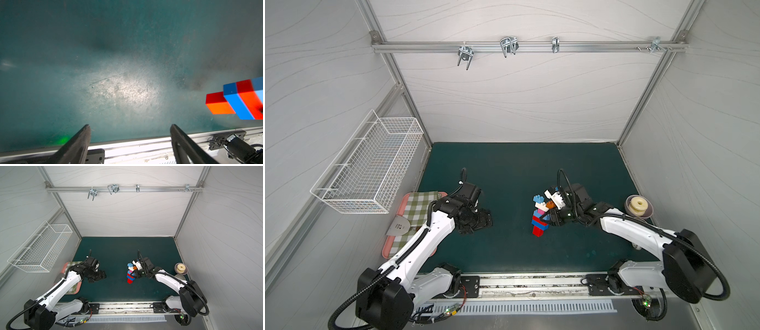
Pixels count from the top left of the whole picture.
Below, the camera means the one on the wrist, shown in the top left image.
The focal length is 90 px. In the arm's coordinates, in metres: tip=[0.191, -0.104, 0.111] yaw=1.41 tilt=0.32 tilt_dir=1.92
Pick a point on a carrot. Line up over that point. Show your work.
Carrot: pixel (222, 107)
Where the gripper would land: (116, 90)
Gap right in the image ~ 0.189 m
Gap up in the image ~ -0.024 m
Image right, in the arm's axes = (cos(yaw), sin(yaw)) = (cos(1.41), sin(1.41)) = (0.160, 0.987)
Image up, in the arm's axes = (-sin(yaw), cos(yaw)) = (-0.987, 0.160)
Move = gap right * image right + gap up * image up = 0.189 * (0.160, 0.987) + (-0.024) * (-0.987, 0.160) = (0.054, 0.183) m
Target = tip + move = (0.191, -0.104) + (0.054, 0.183) = (0.245, 0.079) m
Distance to move = sqrt(0.054**2 + 0.183**2) = 0.191 m
Lined up already (within 0.02 m)? 0.191 >= 0.02, so no
